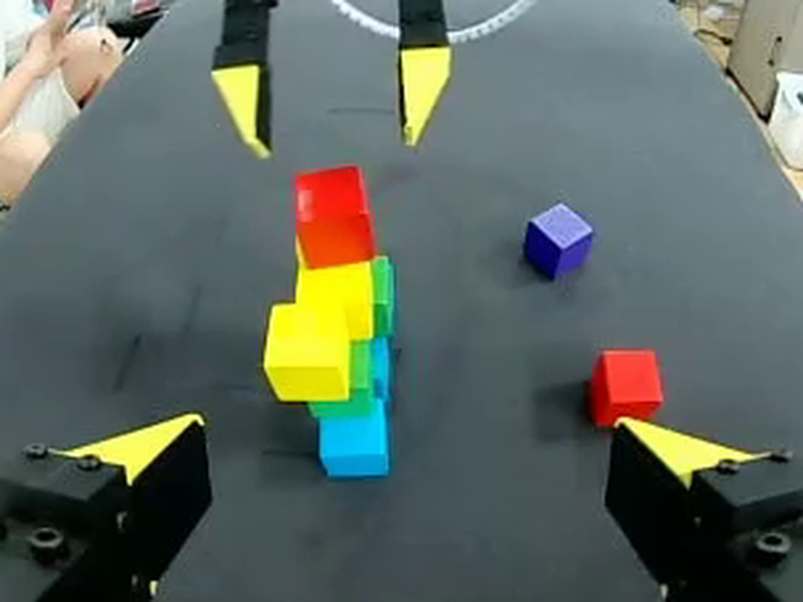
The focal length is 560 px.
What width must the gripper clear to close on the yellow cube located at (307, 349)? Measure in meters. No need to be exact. It's about 0.03 meters across.
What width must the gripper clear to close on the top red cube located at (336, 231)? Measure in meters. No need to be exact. It's about 0.03 meters across.
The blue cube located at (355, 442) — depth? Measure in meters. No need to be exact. The blue cube located at (355, 442) sits about 0.24 meters away.
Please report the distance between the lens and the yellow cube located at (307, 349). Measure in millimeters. About 213 millimeters from the camera.
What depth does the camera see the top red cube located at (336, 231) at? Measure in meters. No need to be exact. Depth: 0.23 meters.
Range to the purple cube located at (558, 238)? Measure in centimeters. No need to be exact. The camera is 33 centimeters from the purple cube located at (558, 238).
